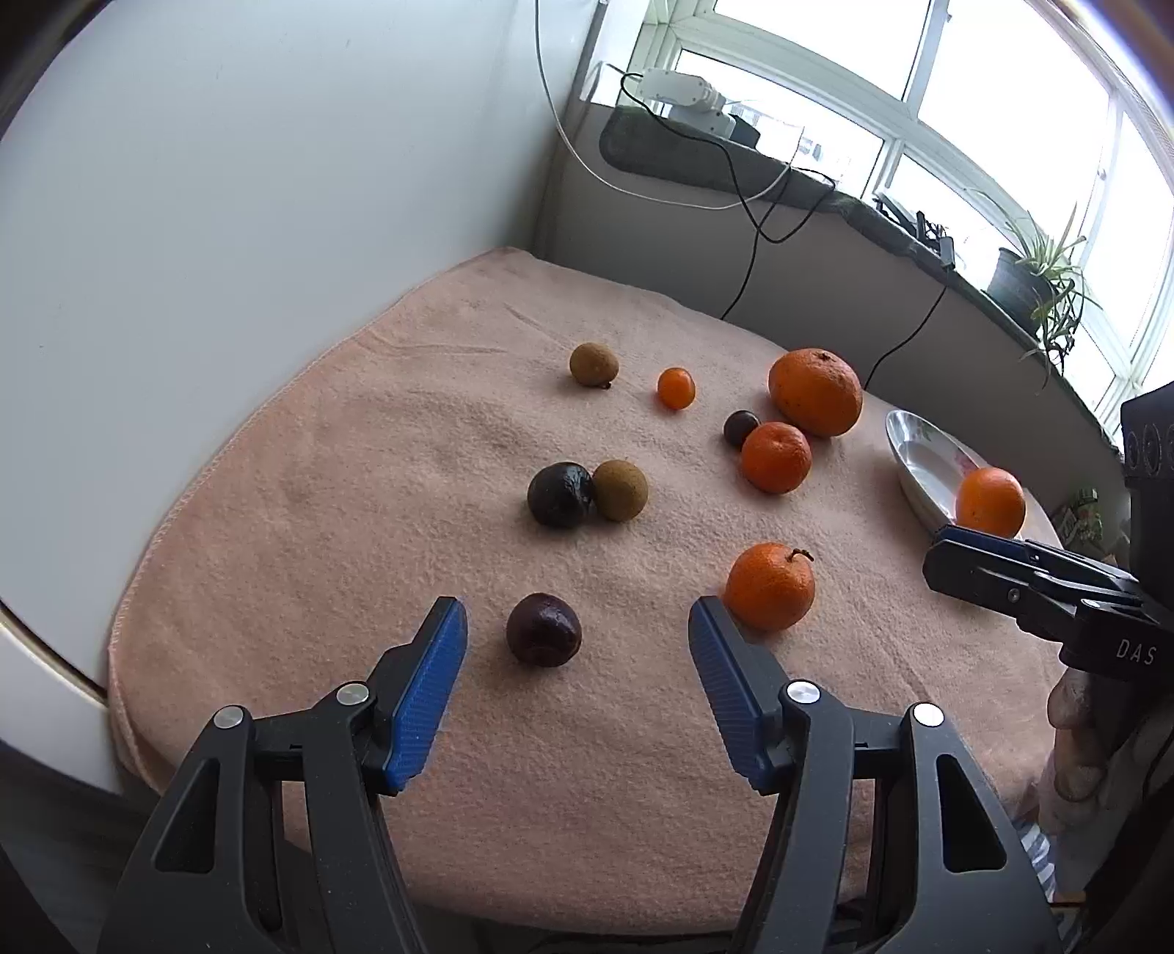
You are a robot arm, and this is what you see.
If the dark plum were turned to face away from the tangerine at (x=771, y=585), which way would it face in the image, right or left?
left
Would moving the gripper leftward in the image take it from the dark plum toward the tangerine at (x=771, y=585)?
no
